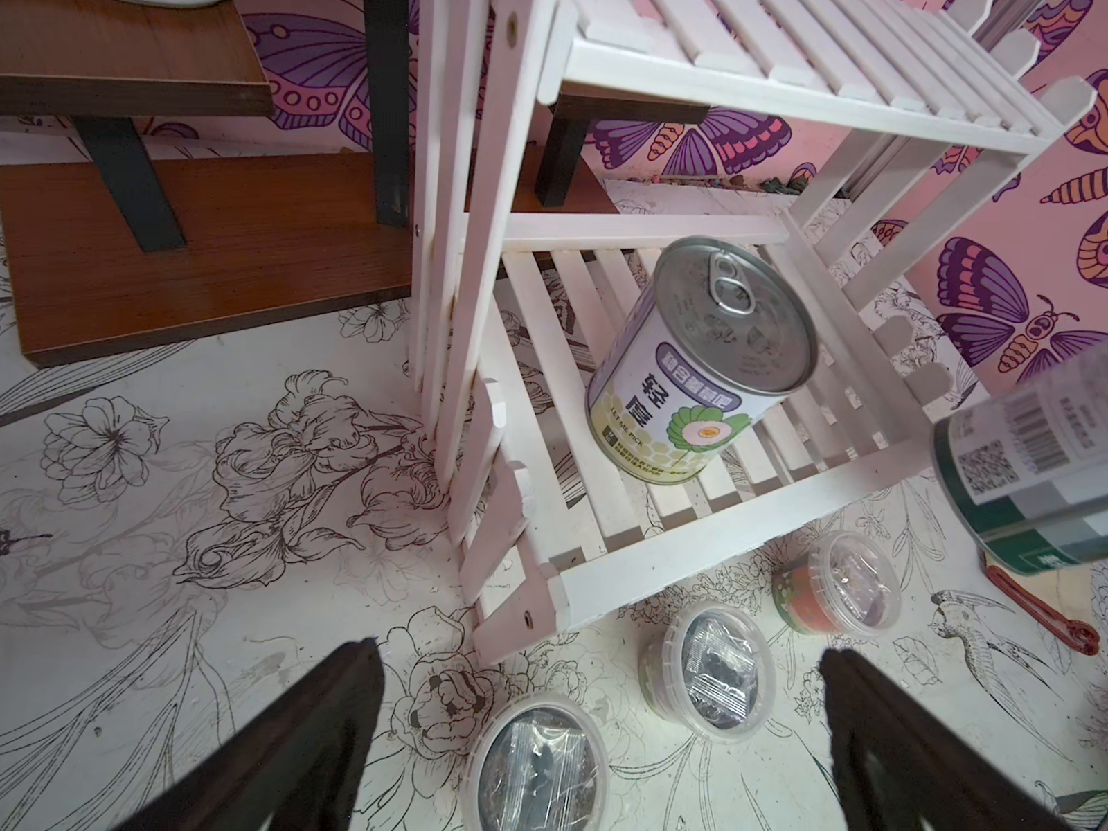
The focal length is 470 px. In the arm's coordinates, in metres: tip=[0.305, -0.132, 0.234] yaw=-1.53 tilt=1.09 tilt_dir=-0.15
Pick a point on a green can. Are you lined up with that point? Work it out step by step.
Green can: at (1052, 460)
Where the gripper would land, going straight down: (475, 714)
Error right in the image: about 0.178 m
Error up in the image: about 0.070 m
Image right, in the arm's axes = (cos(yaw), sin(yaw)) = (cos(-1.53), sin(-1.53)) = (0.041, -0.999)
Image up, in the arm's axes = (-sin(yaw), cos(yaw)) = (0.999, 0.041)
Move = error right * image right + error up * image up = 0.178 * (0.041, -0.999) + 0.070 * (0.999, 0.041) = (0.077, -0.175) m
New position = tip + move = (0.305, -0.132) + (0.077, -0.175) = (0.382, -0.307) m
Distance to move = sqrt(0.077^2 + (-0.175)^2) = 0.191 m
Lined up (within 0.02 m)? 0.191 >= 0.02, so no
